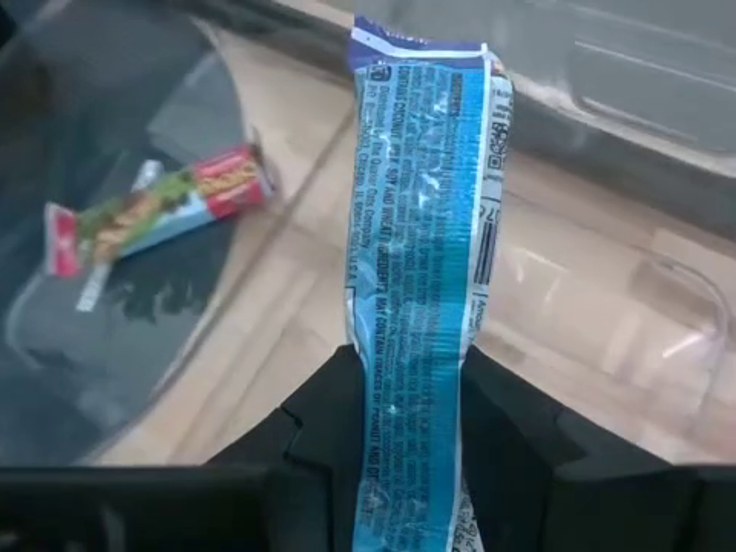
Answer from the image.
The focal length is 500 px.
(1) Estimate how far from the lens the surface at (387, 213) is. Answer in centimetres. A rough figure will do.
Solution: 9 cm
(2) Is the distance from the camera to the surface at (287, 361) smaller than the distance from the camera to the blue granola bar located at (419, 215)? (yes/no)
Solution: no
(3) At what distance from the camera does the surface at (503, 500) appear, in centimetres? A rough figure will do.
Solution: 7 cm
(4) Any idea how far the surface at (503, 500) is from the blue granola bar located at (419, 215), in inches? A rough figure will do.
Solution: 2 in
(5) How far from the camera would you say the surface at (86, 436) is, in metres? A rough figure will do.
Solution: 0.25 m
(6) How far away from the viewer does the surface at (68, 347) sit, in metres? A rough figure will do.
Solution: 0.27 m
